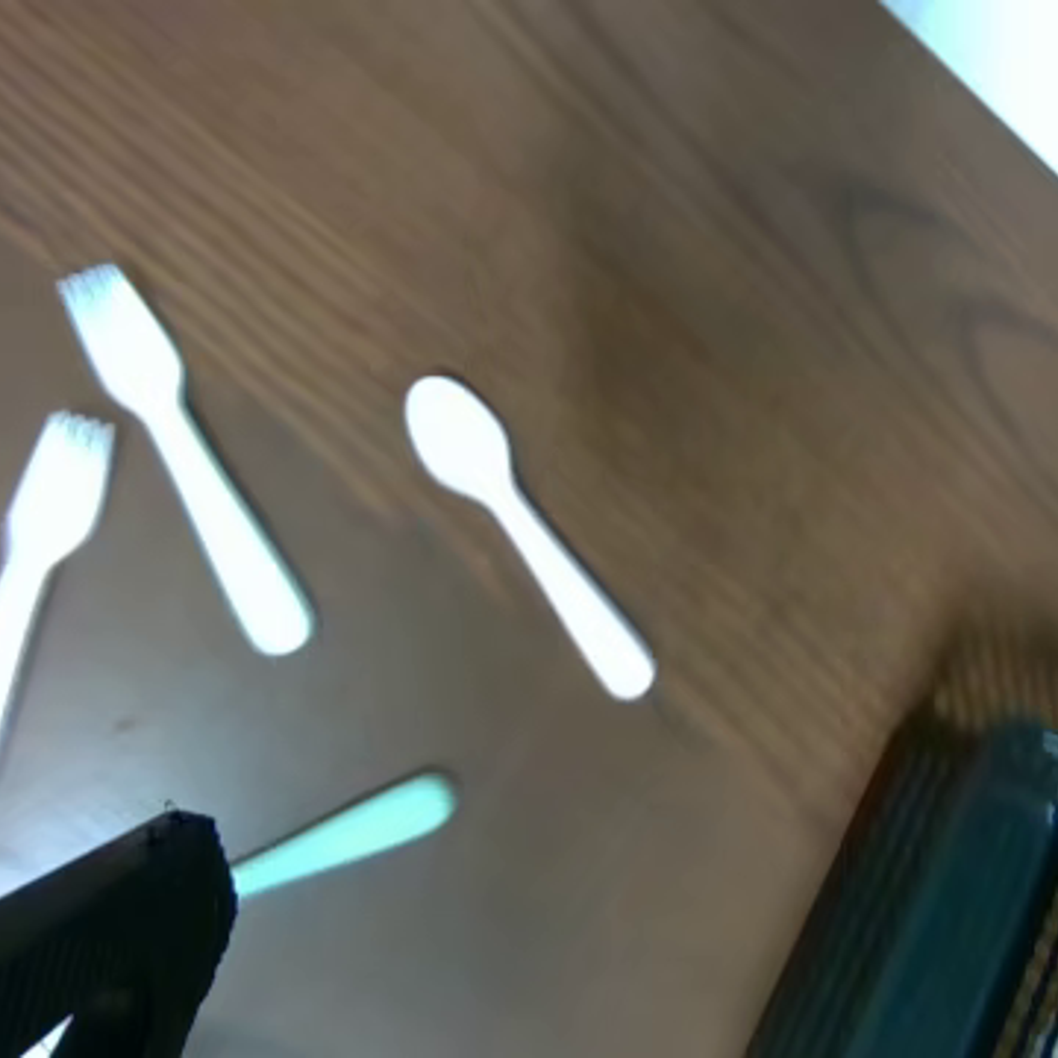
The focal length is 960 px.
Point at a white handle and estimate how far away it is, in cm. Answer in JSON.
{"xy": [251, 571], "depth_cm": 37.3}
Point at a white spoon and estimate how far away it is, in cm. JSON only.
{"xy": [459, 439], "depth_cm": 40.0}
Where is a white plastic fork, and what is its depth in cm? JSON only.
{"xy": [54, 509], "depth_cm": 35.6}
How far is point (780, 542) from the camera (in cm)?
44.1
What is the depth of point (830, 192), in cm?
46.0
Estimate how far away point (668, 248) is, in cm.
43.5
